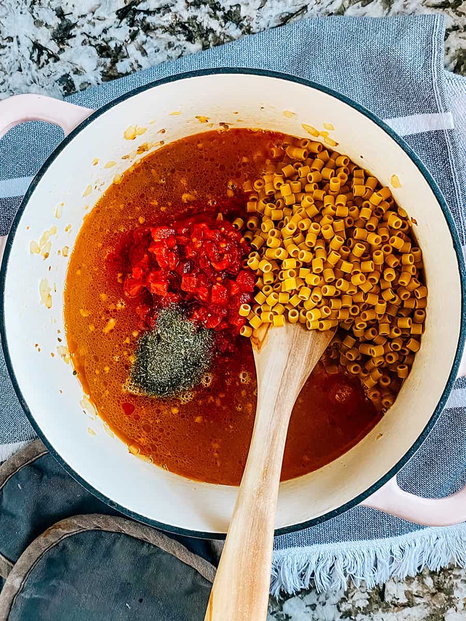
Q1. From the camera, how far is the green dried herb at <171, 356>? No need to be exact.
A1. About 593 millimetres

Q2. Would a ruler show the diced tomato at <189, 271> as wider than 60 millimetres?
A2. Yes

Q3. Find the depth of the dried pasta at <336, 263>. No need to be exact.
A3. About 562 millimetres

Q4. Find the true width of the dried pasta at <336, 263>. No need to be exact.
A4. About 115 millimetres

Q5. is the green dried herb at <171, 356> over 30 millimetres wide
A5. Yes

Q6. Camera distance of the diced tomato at <189, 271>? No need to be exact.
A6. About 586 millimetres

